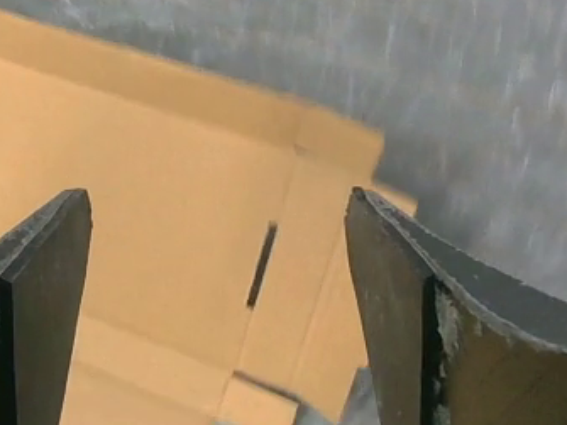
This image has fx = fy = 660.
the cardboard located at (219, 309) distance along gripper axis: 7 cm
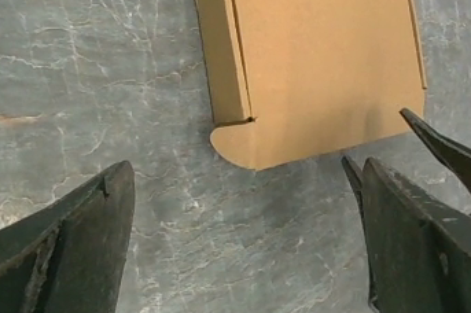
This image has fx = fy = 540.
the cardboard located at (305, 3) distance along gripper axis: 20 cm
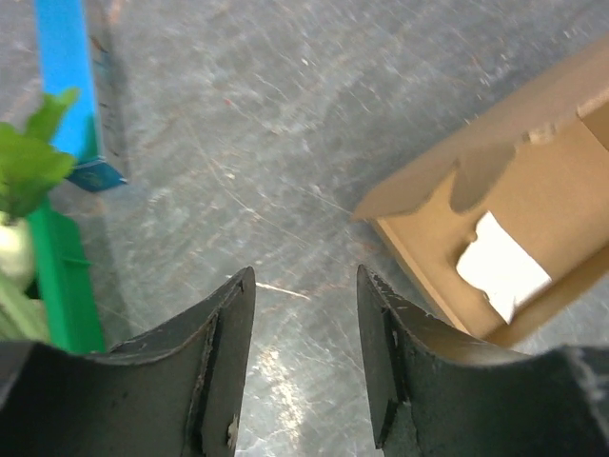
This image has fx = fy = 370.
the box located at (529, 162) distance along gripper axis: 16 cm
